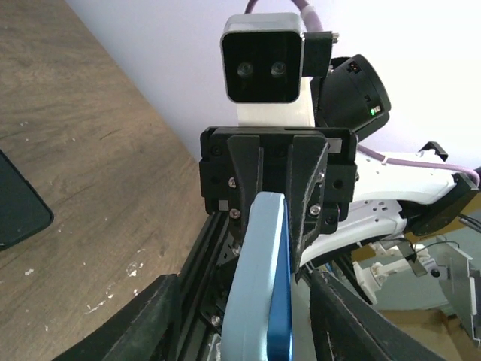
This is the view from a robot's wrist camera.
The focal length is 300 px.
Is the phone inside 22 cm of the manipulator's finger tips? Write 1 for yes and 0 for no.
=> 0
